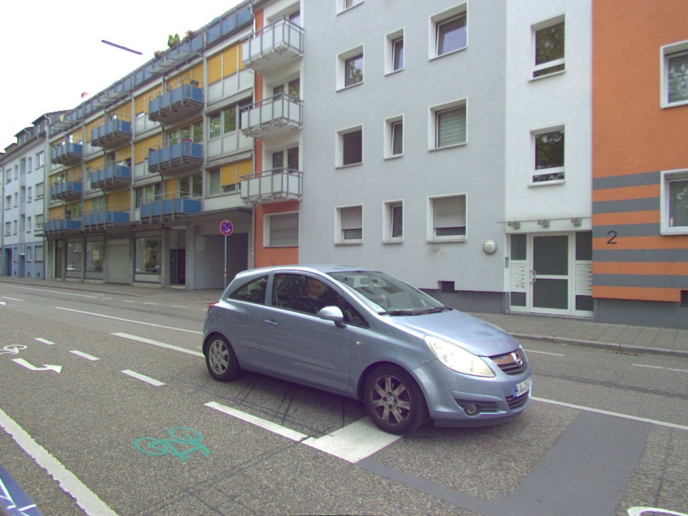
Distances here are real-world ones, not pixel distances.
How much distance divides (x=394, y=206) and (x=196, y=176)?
48.1 feet

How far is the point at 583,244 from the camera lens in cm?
1101

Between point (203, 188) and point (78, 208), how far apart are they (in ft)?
57.0

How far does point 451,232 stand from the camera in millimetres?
13160

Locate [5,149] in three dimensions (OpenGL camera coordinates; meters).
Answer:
(-40.76, 12.67, -50.54)

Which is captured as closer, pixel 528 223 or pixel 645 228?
pixel 645 228

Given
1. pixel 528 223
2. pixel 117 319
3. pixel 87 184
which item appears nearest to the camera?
pixel 117 319

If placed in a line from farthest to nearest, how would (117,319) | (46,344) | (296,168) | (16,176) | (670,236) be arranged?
1. (16,176)
2. (296,168)
3. (117,319)
4. (670,236)
5. (46,344)

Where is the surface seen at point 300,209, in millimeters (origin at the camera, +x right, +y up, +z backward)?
(-1716, 1843, -16732)

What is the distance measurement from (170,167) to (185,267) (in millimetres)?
5189

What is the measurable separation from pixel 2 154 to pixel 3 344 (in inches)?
2369

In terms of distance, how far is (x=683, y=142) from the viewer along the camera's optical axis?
9409mm

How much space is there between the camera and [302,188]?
54.7ft

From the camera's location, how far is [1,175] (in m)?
47.2

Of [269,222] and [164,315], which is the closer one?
[164,315]

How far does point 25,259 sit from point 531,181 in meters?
46.3

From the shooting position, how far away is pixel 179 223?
22815 mm

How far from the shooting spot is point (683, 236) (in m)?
9.42

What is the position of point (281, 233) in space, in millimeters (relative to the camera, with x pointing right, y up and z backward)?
(-2607, 1000, -17878)

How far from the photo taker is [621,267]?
10.1m

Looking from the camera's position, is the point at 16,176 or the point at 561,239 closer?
the point at 561,239

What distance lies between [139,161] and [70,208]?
11612 mm

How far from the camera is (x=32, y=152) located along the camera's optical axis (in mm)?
39706
